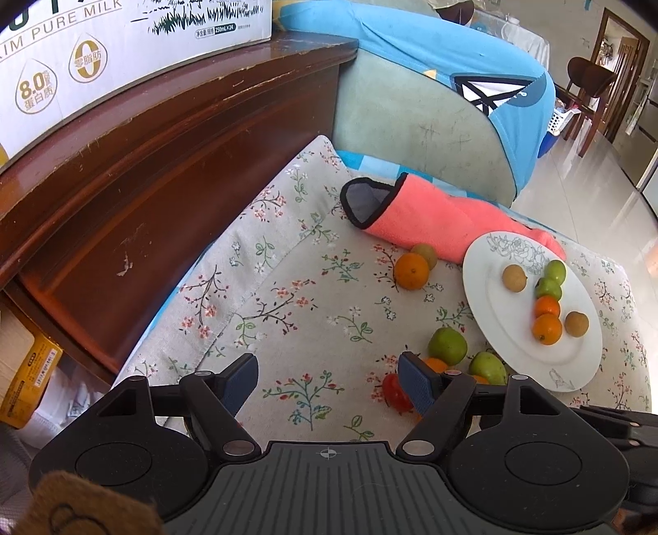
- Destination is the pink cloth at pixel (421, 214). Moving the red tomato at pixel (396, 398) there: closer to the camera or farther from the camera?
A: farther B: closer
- A: farther
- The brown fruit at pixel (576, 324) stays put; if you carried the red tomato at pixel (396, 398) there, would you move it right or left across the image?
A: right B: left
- A: right
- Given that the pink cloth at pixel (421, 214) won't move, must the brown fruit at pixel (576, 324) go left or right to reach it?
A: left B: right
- A: left
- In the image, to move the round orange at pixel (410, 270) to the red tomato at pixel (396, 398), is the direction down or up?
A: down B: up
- A: down
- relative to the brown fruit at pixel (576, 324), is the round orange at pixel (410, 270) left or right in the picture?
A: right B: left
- B: left
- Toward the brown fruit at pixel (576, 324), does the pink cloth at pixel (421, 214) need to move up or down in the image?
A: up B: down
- B: down
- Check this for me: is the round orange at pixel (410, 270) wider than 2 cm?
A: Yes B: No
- A: Yes
